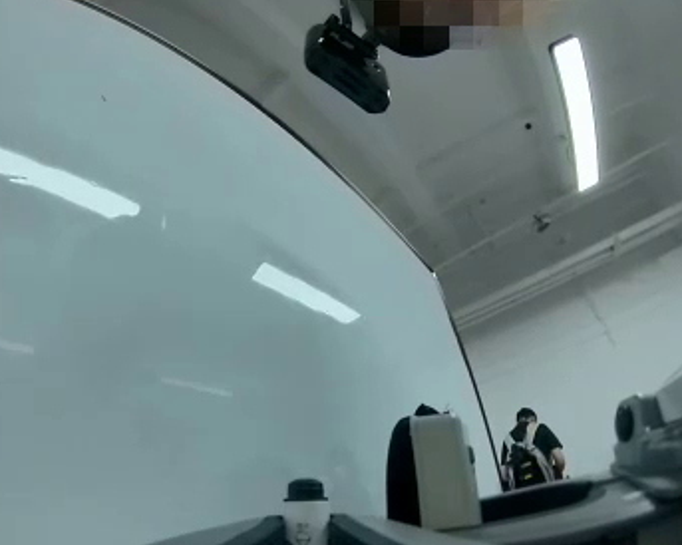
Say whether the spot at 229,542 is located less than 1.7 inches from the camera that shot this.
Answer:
No
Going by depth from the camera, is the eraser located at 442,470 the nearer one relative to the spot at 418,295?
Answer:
Yes
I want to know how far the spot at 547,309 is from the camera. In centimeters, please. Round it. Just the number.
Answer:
306
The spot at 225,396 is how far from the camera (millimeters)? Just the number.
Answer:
149
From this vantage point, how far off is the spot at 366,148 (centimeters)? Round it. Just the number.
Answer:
247
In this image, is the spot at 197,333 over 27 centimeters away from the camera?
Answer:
No
